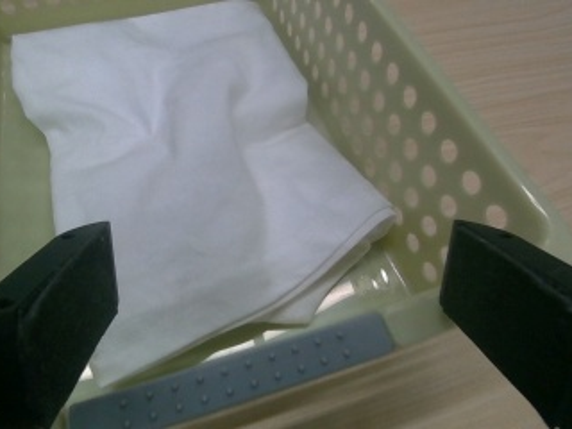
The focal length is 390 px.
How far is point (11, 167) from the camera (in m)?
0.221
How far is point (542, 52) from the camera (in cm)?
28.6
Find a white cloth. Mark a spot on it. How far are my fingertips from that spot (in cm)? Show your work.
Where the fingertips would meet: pixel (272, 240), depth ~ 11.4 cm
White cloth: pixel (165, 97), depth ~ 22.0 cm
Ahead = object depth - fingertip depth = 22.0 - 11.4 = 10.6 cm
Right of the fingertips ~ -5.2 cm
Down from the fingertips ~ -7.4 cm
Straight-line distance = sqrt(ahead**2 + right**2 + down**2) = sqrt(10.6**2 + (-5.2)**2 + (-7.4)**2) = 13.9 cm
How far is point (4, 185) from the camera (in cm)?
21.5
